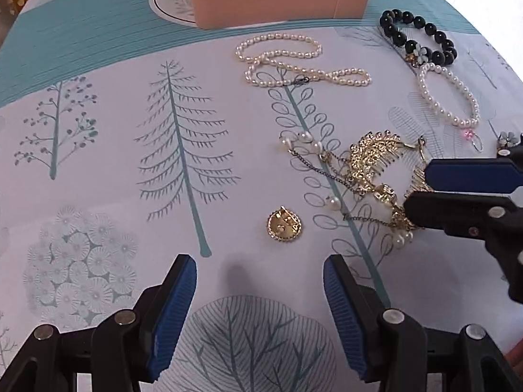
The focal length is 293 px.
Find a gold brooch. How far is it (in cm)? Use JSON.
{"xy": [285, 224], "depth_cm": 16.6}
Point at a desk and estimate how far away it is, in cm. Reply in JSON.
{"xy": [88, 148], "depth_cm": 18.3}
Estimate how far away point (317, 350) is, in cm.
13.5
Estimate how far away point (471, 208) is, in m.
0.101
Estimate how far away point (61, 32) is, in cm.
25.2
